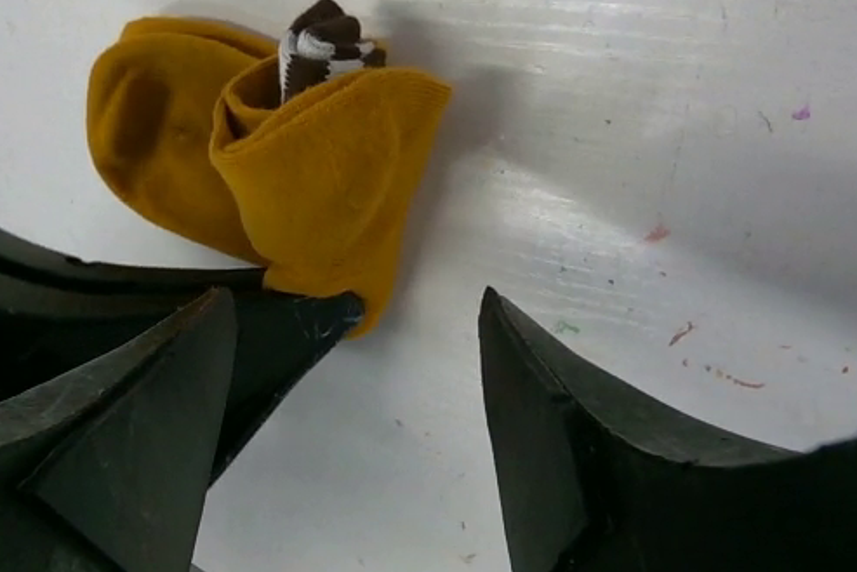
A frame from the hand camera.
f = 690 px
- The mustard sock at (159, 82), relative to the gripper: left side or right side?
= left
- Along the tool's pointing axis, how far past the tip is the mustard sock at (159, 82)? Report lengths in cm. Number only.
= 9.6
